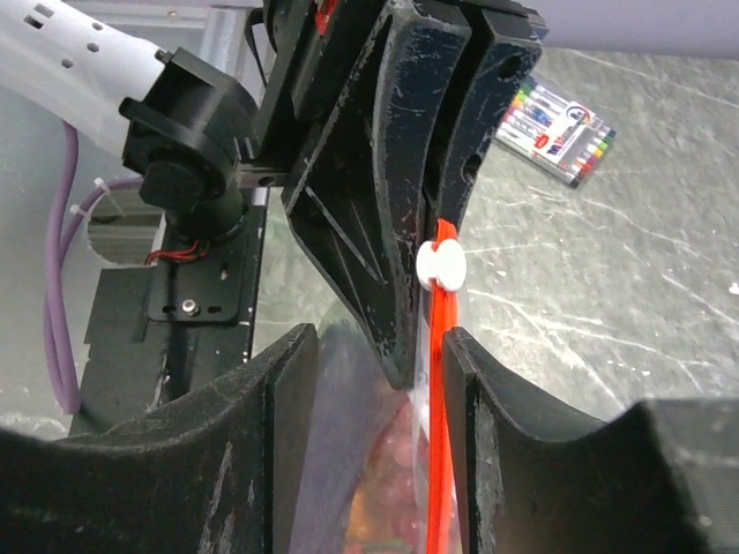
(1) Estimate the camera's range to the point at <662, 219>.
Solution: About 48 cm
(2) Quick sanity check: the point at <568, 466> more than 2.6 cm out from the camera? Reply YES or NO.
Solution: YES
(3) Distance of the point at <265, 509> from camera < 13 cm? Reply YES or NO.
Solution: YES
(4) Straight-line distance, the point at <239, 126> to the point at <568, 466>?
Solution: About 34 cm
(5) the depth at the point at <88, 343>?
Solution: About 39 cm
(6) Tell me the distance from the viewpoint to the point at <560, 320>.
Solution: About 42 cm
